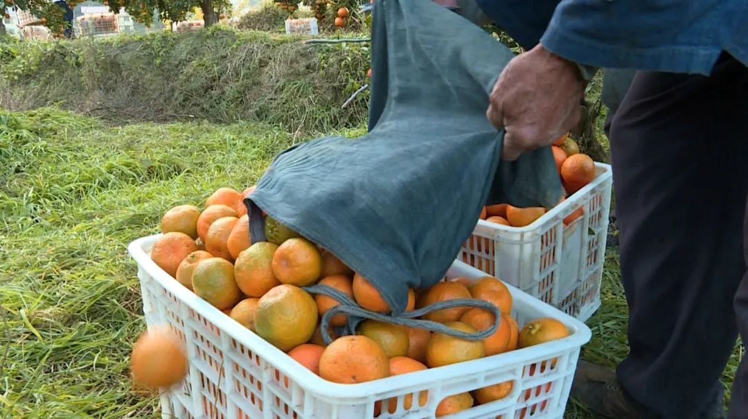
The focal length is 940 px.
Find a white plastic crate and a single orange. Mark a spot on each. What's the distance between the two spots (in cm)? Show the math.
White plastic crate: at (552, 250), depth ≈ 156.7 cm
Single orange: at (354, 361), depth ≈ 109.4 cm
Offset across the image ≈ 33.9 cm
Depth offset = 156.7 − 109.4 = 47.3 cm
Straight-line distance = √(offset across the image² + depth offset²) = √(33.9² + 47.3²) = 58.2 cm
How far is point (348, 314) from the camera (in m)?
1.183
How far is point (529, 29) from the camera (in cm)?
133.8
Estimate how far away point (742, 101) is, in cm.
124.9
